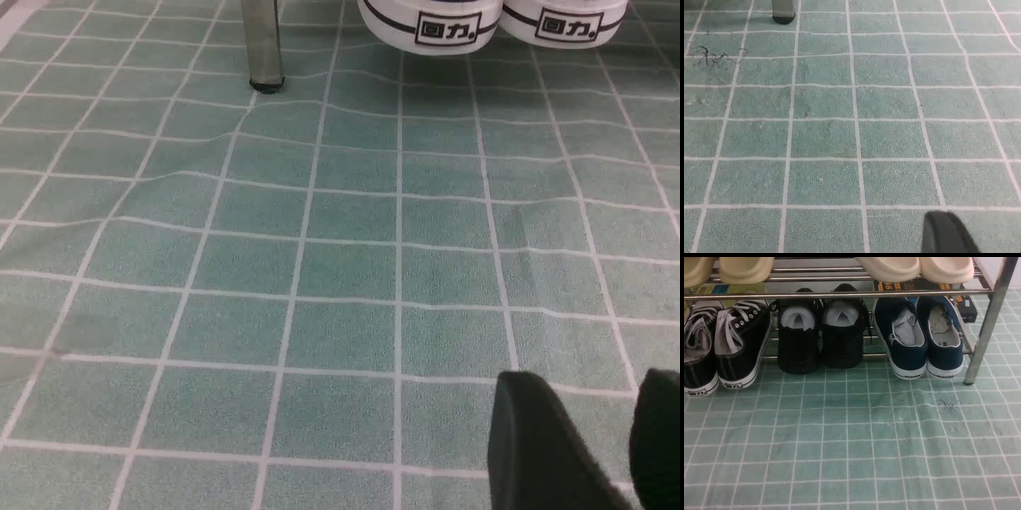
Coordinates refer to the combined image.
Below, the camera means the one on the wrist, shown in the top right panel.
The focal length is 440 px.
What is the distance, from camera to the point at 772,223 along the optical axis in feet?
0.89

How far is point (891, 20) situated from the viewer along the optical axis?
463mm

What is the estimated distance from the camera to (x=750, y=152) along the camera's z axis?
1.033ft

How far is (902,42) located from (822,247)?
0.24 meters

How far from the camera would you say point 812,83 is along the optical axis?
379 millimetres

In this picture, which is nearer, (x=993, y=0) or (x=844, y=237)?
(x=844, y=237)

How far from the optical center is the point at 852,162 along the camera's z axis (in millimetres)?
315

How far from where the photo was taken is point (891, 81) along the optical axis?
15.29 inches

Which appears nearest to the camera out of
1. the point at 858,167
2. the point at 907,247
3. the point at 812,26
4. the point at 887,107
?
the point at 907,247

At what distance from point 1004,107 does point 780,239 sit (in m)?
0.21

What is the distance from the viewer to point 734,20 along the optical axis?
0.45m

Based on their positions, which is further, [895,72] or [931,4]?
[931,4]

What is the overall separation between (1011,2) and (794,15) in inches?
9.23

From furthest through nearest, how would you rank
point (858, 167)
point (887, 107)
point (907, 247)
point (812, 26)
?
1. point (812, 26)
2. point (887, 107)
3. point (858, 167)
4. point (907, 247)

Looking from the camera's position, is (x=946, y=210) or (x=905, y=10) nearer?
(x=946, y=210)

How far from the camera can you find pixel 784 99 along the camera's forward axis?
0.36 metres

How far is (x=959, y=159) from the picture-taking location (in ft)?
1.06

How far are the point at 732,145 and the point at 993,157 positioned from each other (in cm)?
18.8

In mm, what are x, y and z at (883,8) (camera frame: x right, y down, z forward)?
(32, -125, 481)

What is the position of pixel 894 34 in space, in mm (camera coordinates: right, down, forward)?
(41, -90, 445)

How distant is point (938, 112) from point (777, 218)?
16.0 cm

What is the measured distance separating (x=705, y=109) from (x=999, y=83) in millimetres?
246

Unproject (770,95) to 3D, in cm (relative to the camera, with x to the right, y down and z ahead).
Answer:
(-6.8, -2.6, 36.4)
